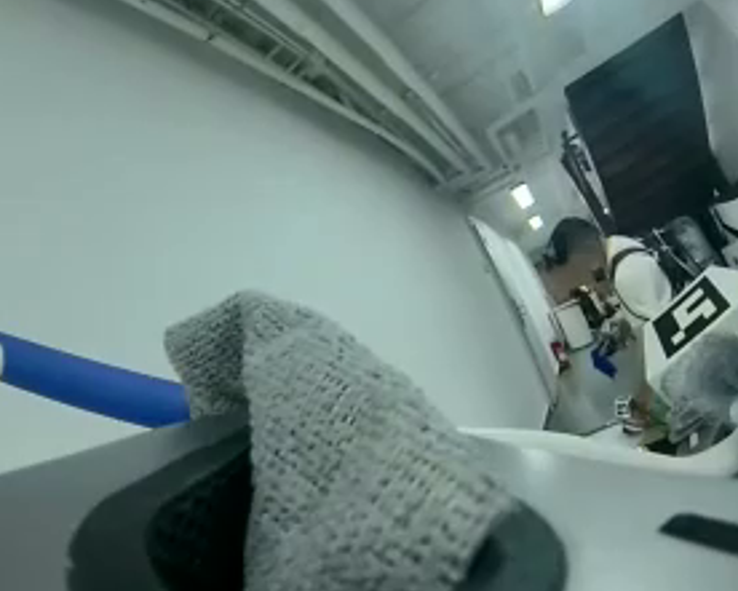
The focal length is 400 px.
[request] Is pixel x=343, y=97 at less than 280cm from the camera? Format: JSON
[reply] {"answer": true}
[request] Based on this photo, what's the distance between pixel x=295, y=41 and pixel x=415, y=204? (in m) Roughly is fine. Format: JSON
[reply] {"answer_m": 1.44}
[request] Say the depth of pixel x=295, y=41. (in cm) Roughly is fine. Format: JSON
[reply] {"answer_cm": 147}
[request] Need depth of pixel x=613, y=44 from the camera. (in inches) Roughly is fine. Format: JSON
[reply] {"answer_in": 103}
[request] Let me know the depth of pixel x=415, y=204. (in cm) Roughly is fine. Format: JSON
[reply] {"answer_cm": 269}
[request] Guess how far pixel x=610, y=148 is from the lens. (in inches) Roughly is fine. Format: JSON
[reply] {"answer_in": 136}
